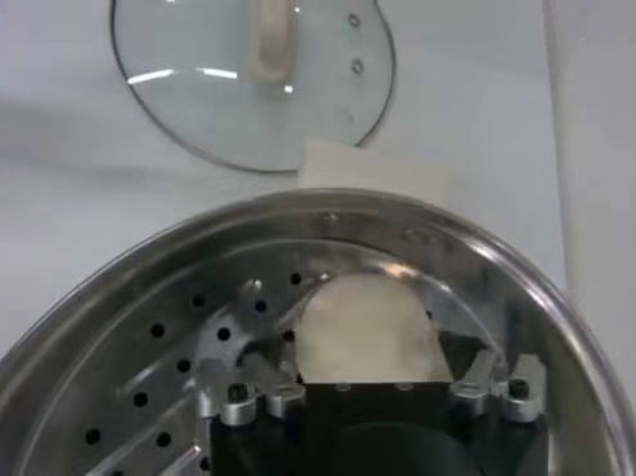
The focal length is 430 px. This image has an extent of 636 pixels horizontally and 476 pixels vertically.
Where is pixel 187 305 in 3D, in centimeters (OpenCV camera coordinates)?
(-6.9, 3.6, 23.0)

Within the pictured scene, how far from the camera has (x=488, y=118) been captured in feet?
1.636

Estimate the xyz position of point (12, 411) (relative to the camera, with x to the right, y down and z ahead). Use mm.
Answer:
(-111, 63, 159)

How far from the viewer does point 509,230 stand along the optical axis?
18.60 inches

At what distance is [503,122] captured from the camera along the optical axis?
503 millimetres

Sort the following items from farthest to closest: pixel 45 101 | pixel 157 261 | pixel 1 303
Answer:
pixel 45 101, pixel 1 303, pixel 157 261

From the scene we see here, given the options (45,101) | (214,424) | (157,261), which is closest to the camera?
(214,424)

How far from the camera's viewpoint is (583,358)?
0.212 meters

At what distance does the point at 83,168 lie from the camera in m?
0.379

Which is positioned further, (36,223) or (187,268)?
(36,223)

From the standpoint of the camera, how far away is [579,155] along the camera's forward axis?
0.497 m

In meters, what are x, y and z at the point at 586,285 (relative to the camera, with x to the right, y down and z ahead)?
(0.306, 0.054, 0.466)

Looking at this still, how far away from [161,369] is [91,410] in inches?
1.38

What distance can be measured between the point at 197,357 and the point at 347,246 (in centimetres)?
10.4

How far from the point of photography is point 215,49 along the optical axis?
1.423ft

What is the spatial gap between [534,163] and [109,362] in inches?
19.24

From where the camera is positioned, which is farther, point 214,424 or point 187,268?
point 187,268

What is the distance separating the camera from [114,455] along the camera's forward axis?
0.208 meters

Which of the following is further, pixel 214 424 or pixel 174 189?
pixel 174 189

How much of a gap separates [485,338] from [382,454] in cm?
15.1

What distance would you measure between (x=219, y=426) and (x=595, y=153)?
1.698ft

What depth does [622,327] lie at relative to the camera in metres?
0.438

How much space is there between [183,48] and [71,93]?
10.9 centimetres
